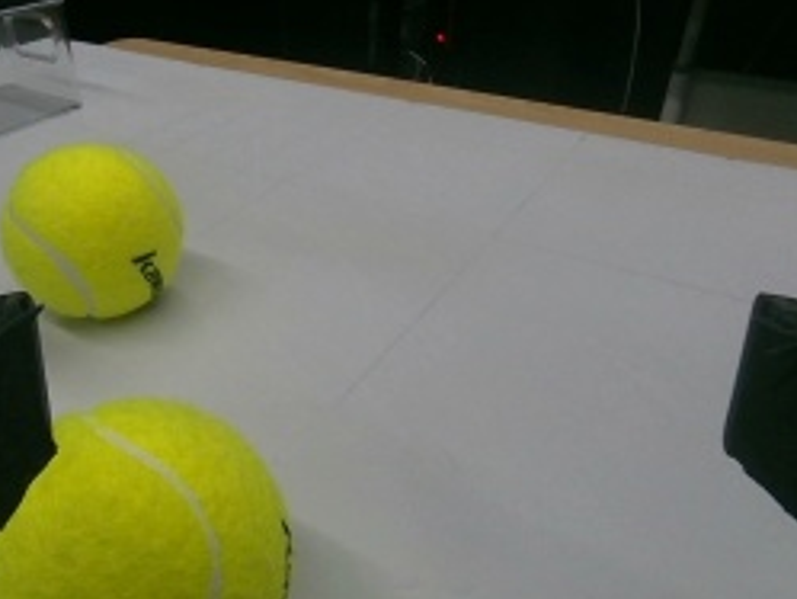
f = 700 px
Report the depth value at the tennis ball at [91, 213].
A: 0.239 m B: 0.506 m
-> A
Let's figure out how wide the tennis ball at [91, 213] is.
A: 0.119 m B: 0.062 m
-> B
